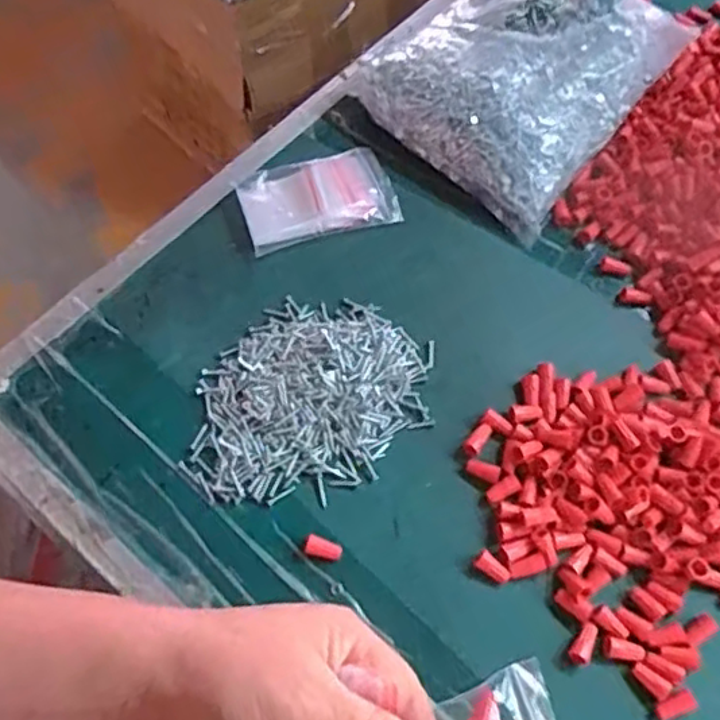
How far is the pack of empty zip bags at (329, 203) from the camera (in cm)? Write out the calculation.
Opposite edges: (243, 218), (391, 182)
True span ≈ 12.0 cm
Apparent span = √((391 − 243)² + (218 − 182)²) = 152 px
Focal length ≈ 760 px
Distance from the camera = focal length × true span ÷ apparent span = 760 × 12.0 ÷ 152 = 60.0 cm
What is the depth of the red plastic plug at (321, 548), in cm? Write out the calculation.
Opposite edges: (303, 542), (341, 557)
True span ≈ 2.6 cm
Apparent span = √((341 − 303)² + (557 − 542)²) = 41 px
Distance from the camera = focal length × true span ÷ apparent span = 760 × 2.6 ÷ 41 = 48.2 cm
